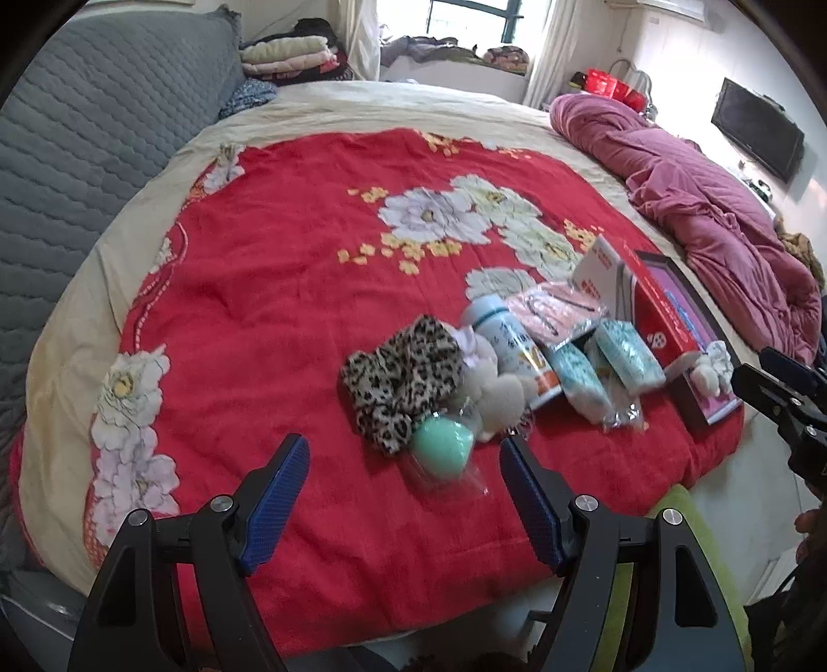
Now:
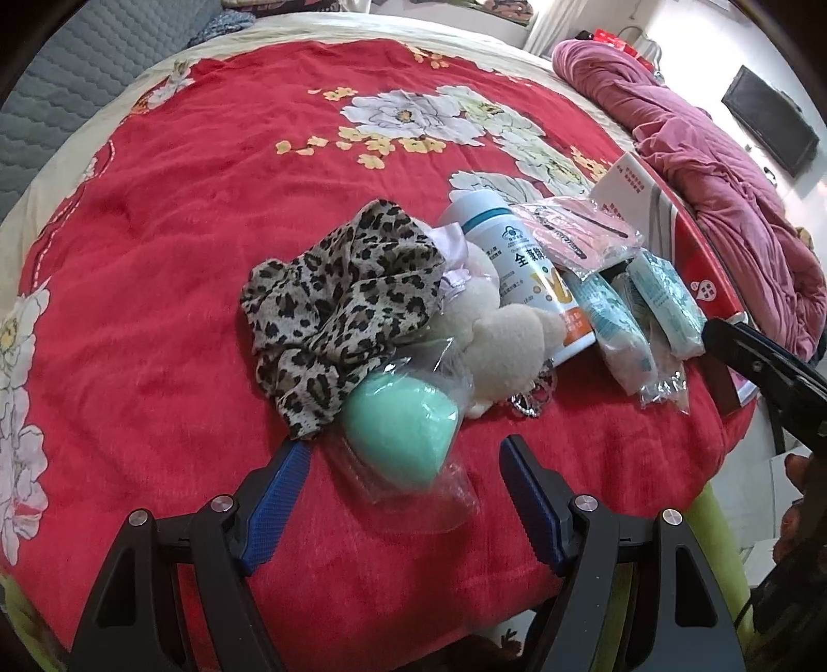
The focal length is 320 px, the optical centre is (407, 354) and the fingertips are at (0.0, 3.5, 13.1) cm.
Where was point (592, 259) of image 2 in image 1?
[562, 335]
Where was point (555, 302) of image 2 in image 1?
[534, 368]
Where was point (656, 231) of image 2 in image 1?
[621, 299]
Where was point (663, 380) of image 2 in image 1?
[620, 412]
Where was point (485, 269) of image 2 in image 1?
[488, 353]
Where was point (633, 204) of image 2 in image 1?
[604, 280]
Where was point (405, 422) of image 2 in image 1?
[445, 442]
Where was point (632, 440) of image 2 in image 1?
[598, 454]
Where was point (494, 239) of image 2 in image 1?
[495, 330]
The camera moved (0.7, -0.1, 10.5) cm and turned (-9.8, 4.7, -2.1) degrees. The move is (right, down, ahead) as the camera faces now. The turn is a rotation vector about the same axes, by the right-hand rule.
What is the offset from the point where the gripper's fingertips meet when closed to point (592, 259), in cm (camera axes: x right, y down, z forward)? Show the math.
Same point in image 1: (562, 335)
Lens distortion: too large to triangulate
Depth by eye ≈ 16.5 cm
Right of the camera ≈ 11.2 cm
Down from the camera ≈ -5.7 cm
From the fingertips = (right, down, depth) - fingertips = (11.2, -5.7, 16.5) - (0.0, 3.5, 13.1) = (11.2, -9.2, 3.4) cm
Between the fingers? no
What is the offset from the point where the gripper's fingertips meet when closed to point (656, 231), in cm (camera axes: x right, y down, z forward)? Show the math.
Same point in image 1: (621, 299)
Lens distortion: too large to triangulate
Depth by eye ≈ 19.1 cm
Right of the camera ≈ 20.7 cm
Down from the camera ≈ -10.2 cm
From the fingertips = (right, down, depth) - fingertips = (20.7, -10.2, 19.1) - (0.0, 3.5, 13.1) = (20.7, -13.7, 6.0) cm
Between the fingers? no
